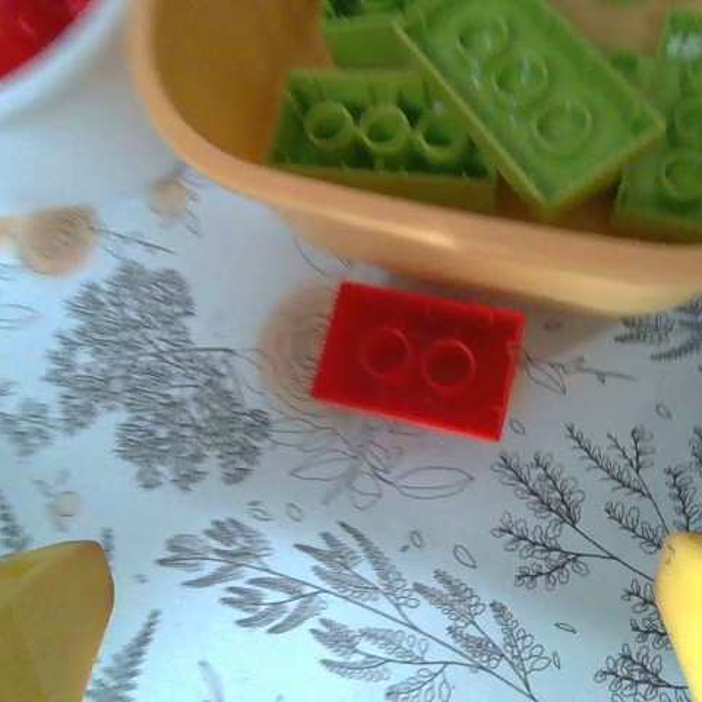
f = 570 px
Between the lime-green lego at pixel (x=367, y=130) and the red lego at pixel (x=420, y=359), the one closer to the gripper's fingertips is the red lego.
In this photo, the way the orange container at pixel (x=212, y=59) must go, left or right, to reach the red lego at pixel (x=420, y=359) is right.
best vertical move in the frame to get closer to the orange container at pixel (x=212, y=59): up
